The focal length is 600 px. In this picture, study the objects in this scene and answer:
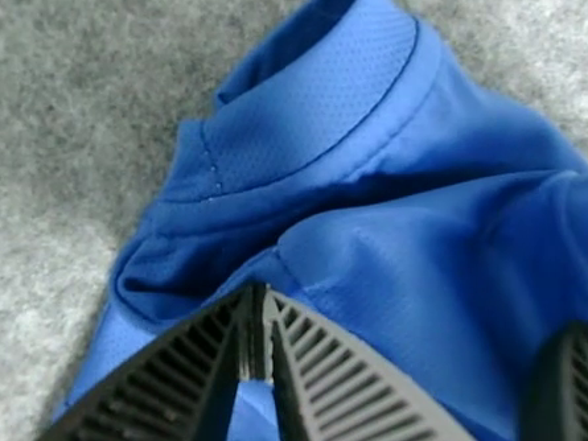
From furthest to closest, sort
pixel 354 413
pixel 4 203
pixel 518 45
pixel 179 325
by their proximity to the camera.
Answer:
pixel 518 45 > pixel 4 203 > pixel 179 325 > pixel 354 413

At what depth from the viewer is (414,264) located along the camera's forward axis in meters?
0.127

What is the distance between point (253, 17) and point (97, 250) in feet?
0.223

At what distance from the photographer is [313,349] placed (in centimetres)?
10.3

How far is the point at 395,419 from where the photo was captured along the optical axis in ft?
0.289

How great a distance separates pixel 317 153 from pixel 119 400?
0.196 feet

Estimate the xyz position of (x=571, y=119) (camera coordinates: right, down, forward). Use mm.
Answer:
(78, -29, 170)

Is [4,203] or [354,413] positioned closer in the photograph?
[354,413]

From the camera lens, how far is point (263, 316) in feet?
0.389

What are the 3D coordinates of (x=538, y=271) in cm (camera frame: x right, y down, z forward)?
(5.2, 1.1, 12.9)

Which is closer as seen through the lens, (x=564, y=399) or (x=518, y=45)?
(x=564, y=399)

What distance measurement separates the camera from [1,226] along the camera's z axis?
13.2 centimetres

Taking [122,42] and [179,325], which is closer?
[179,325]

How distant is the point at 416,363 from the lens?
12.6 cm

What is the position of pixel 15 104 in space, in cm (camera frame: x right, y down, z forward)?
(-6.3, -2.6, 13.3)

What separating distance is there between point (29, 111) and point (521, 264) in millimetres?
114

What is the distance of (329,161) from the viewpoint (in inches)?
4.79

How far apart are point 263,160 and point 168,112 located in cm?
3.4

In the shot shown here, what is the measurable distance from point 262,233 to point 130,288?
3.2 centimetres

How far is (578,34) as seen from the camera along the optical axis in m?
0.171

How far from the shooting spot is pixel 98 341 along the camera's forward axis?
0.432 ft

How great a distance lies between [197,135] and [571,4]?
118 mm

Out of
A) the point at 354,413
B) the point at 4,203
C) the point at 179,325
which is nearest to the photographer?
the point at 354,413
